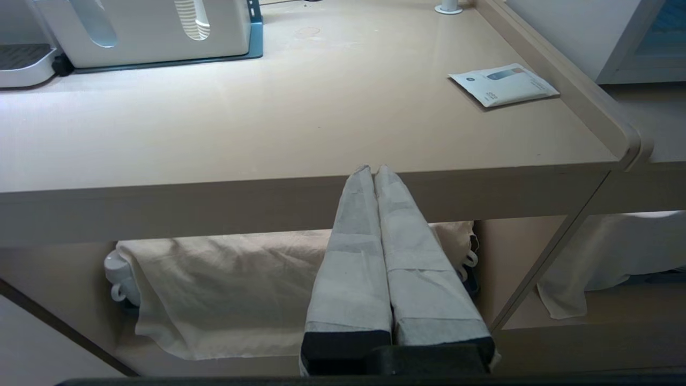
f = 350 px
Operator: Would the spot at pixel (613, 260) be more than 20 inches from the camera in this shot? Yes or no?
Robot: Yes.
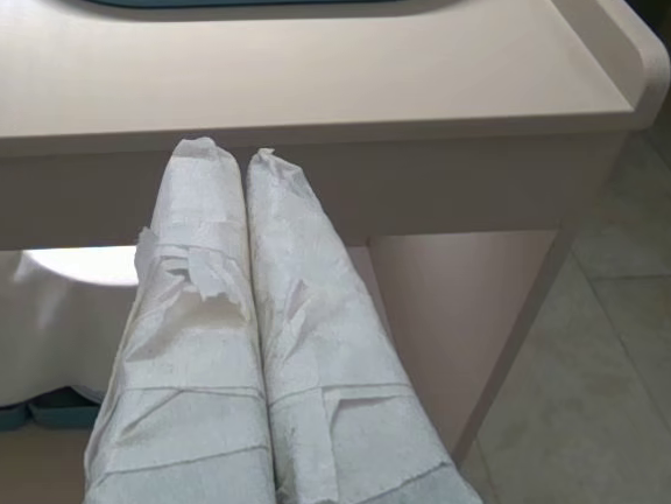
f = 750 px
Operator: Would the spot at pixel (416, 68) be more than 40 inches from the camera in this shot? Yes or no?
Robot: No.
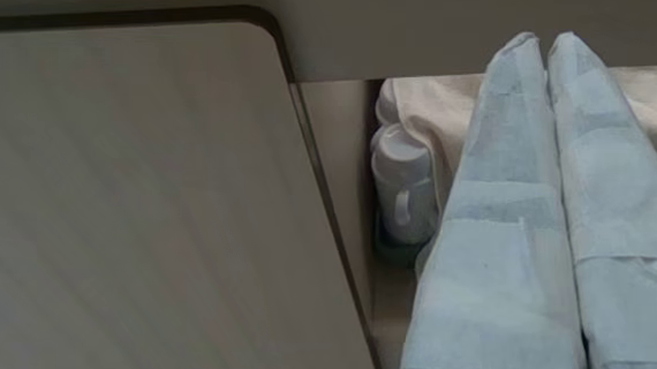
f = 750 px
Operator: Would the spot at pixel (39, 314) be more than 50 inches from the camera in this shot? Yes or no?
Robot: No.
